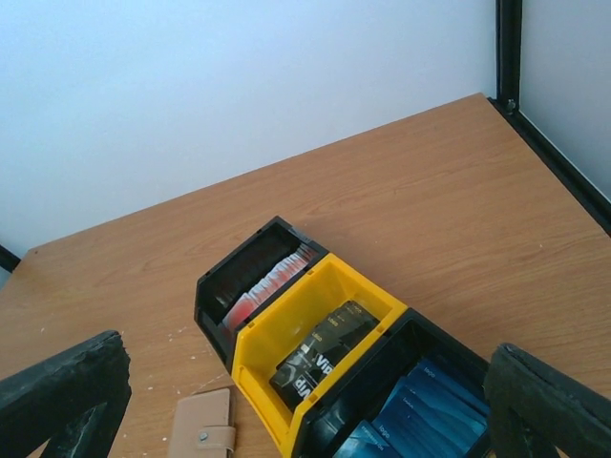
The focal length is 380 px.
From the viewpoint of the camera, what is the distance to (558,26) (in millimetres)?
501

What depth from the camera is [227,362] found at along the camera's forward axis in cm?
43.7

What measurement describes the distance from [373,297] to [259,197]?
0.390 metres

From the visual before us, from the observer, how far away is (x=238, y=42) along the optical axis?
624 millimetres

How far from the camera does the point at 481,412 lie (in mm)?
332

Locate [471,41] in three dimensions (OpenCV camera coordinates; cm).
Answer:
(28.8, -32.2, 64.1)

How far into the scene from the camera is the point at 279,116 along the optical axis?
72.0cm

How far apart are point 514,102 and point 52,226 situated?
1.039 metres

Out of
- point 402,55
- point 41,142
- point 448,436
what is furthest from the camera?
point 41,142

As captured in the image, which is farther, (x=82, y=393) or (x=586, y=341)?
(x=586, y=341)

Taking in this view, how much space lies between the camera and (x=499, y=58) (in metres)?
0.647

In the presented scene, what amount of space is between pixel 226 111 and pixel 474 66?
0.462 meters

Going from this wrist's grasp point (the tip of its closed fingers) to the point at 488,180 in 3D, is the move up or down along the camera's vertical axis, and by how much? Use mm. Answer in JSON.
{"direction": "up", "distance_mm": 100}

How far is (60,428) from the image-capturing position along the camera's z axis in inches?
2.87

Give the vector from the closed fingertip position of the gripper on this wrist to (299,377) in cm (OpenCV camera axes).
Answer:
(-0.8, 13.8, 32.9)

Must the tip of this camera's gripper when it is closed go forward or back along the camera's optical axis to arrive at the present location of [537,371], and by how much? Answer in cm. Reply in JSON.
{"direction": "back", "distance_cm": 1.9}

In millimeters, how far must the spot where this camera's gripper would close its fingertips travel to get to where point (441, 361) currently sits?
309

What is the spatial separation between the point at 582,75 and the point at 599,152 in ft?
0.329

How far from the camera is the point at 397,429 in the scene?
347 mm

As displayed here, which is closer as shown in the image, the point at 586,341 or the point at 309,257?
the point at 586,341

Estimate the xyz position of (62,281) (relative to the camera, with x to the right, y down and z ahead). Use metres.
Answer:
(-0.502, 0.113, 0.766)

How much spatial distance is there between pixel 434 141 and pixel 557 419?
63.2cm

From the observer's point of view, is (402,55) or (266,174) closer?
(402,55)

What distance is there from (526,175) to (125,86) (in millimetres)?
675

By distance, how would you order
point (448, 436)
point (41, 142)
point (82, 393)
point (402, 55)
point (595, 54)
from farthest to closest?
point (41, 142)
point (402, 55)
point (595, 54)
point (448, 436)
point (82, 393)

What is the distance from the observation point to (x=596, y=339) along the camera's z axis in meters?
0.353

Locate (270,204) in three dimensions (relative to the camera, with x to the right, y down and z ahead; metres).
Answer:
(-0.064, -0.042, 0.692)
